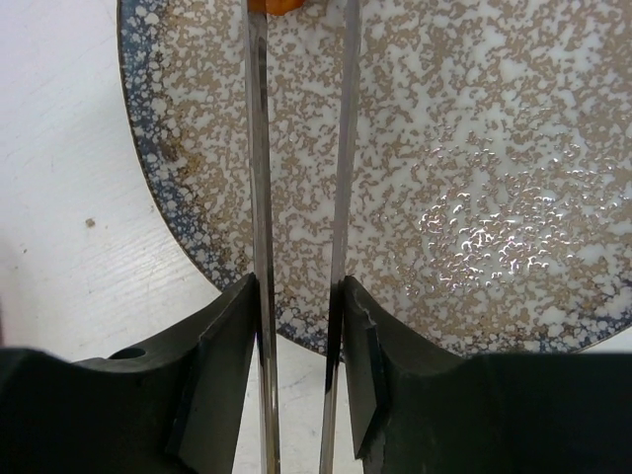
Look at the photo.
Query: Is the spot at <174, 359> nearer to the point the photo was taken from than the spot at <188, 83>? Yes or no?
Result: yes
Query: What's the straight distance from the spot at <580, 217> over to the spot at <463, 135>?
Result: 6.0 cm
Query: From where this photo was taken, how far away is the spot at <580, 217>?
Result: 16.2 cm
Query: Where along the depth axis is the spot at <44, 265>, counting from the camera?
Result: 24.1 cm
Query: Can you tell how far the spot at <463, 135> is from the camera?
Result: 16.5 cm
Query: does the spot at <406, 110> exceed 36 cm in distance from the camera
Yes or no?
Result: no
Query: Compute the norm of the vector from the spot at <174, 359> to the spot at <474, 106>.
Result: 15.2 cm
